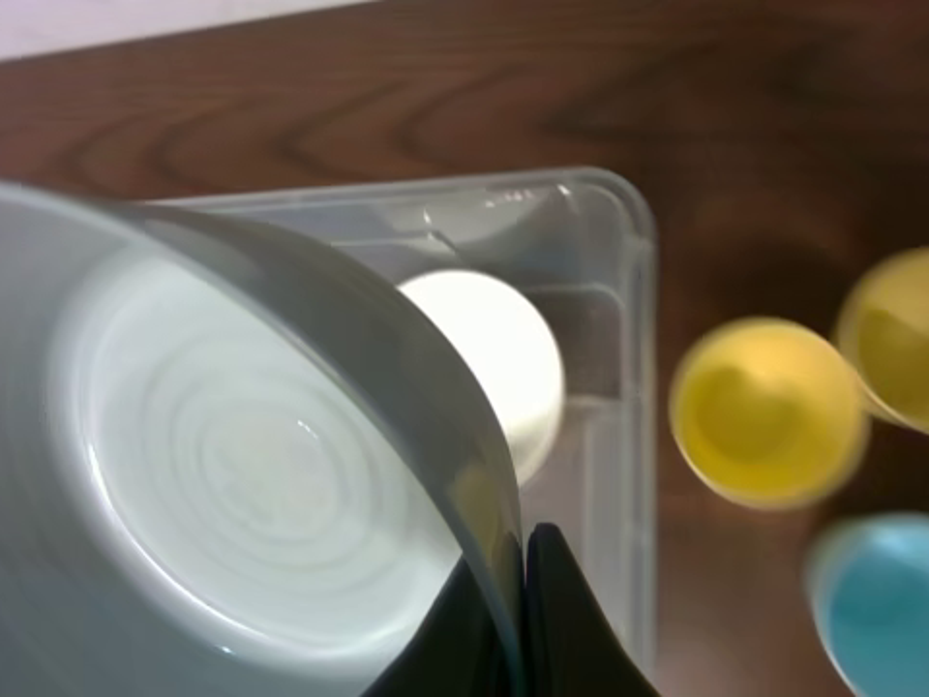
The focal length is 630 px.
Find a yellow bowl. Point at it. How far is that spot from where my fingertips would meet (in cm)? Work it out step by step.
Where the fingertips would meet: at (509, 576), depth: about 9.5 cm
Yellow bowl: at (769, 403), depth: about 31.5 cm
Ahead = object depth - fingertip depth = 31.5 - 9.5 = 22.0 cm
Right of the fingertips: about 13.0 cm
Down from the fingertips: about -0.6 cm
Distance = sqrt(ahead^2 + right^2 + down^2) = sqrt(22.0^2 + 13.0^2 + (-0.6)^2) = 25.6 cm
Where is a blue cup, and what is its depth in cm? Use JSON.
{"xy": [928, 610], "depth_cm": 27.3}
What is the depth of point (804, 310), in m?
0.346
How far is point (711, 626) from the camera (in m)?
0.335
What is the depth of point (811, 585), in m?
0.325
